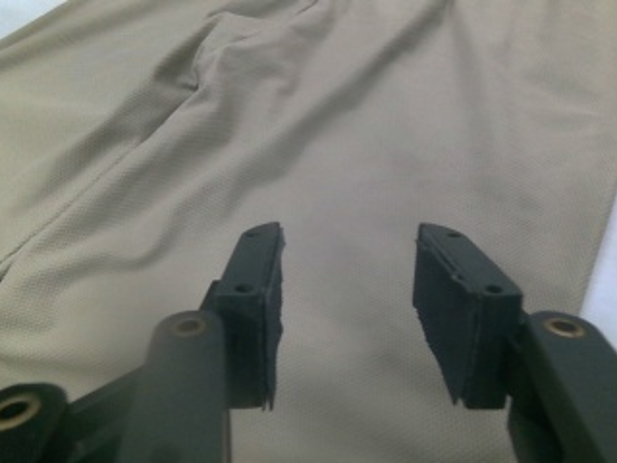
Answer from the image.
the spot at (598, 172) distance to camera (millimeters): 157
depth order the spot at (39, 85) vs the spot at (159, 311) - farther: spot at (39, 85)
the spot at (577, 263) camera range (millimeters): 138
distance the spot at (159, 311) to the spot at (577, 263) (millimeters): 143
the spot at (492, 421) z-depth (millimeters): 114
farther object (the spot at (297, 319) | the spot at (575, 39)): spot at (575, 39)
